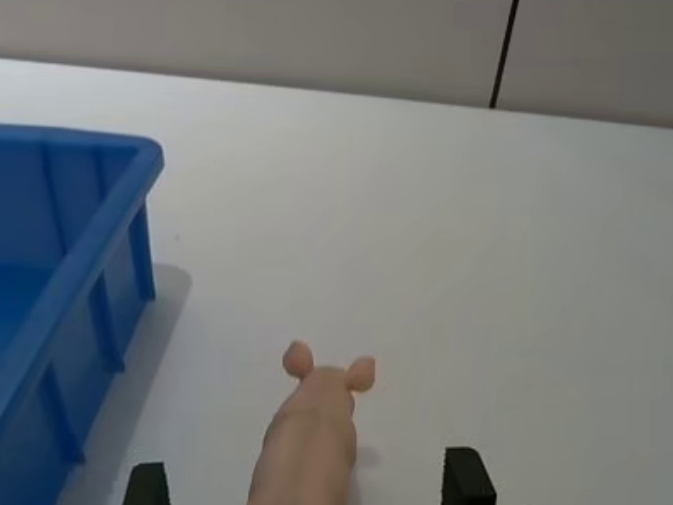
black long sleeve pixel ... Not in frame
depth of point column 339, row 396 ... 21 centimetres
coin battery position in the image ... No coin battery in this image
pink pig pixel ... column 298, row 459
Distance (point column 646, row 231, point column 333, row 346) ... 20 centimetres
